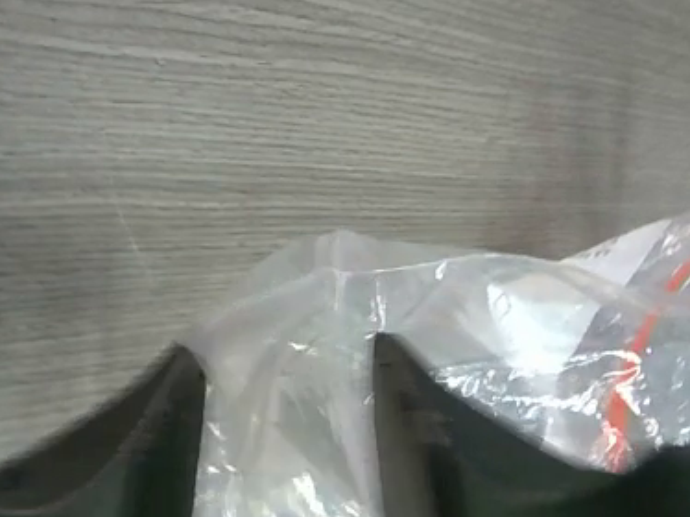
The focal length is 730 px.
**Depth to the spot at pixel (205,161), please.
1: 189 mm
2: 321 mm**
1

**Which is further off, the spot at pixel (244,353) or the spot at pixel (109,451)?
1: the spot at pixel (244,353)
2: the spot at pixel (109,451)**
1

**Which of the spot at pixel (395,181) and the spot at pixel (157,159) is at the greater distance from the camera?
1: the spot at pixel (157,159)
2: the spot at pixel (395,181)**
2

